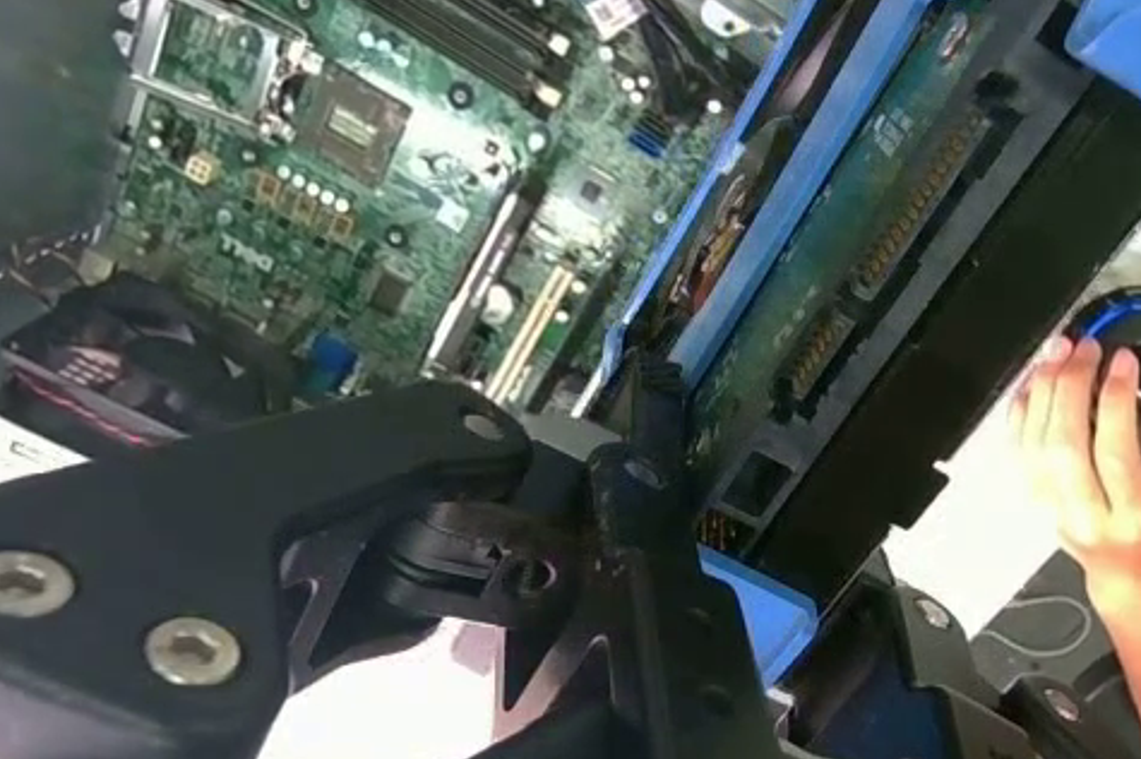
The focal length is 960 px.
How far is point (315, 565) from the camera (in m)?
0.092
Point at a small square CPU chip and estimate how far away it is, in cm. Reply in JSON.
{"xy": [354, 128], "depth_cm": 43.4}
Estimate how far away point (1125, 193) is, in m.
0.099
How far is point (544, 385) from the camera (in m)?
0.498
